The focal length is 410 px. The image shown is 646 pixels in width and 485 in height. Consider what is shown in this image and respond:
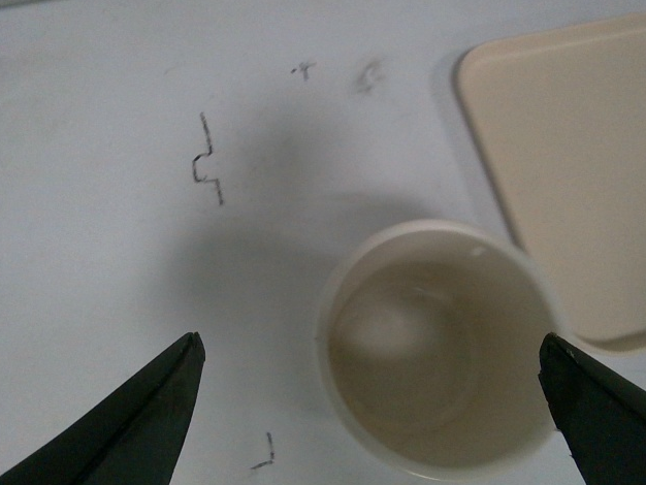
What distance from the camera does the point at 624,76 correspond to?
0.978 feet

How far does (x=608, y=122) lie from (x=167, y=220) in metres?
0.305

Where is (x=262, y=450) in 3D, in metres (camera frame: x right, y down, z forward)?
(-0.032, 0.109, 0.213)

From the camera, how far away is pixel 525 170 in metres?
0.270

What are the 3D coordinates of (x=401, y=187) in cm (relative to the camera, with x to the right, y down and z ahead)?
(5.1, -3.6, 26.7)

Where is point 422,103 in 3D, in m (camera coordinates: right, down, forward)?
(0.070, -0.097, 0.289)

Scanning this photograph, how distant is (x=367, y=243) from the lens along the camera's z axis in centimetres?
16.5

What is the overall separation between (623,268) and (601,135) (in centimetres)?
9.6

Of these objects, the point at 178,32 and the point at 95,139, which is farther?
the point at 178,32

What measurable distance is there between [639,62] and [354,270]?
0.970 feet

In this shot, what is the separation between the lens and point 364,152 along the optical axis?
0.276 meters

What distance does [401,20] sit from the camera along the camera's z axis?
1.035ft

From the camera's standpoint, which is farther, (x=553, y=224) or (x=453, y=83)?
(x=453, y=83)

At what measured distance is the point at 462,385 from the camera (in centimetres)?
22.1

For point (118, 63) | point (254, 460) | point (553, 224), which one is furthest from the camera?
point (118, 63)

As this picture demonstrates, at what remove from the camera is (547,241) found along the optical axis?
0.253m

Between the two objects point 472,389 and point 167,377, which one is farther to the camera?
point 472,389

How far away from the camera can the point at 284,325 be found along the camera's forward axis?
23.6 centimetres

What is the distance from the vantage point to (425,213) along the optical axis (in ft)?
0.855

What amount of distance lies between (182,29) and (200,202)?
0.147 metres

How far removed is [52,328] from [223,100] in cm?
18.1

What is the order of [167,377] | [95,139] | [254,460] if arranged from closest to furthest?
[167,377] < [254,460] < [95,139]

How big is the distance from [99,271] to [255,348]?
0.106m
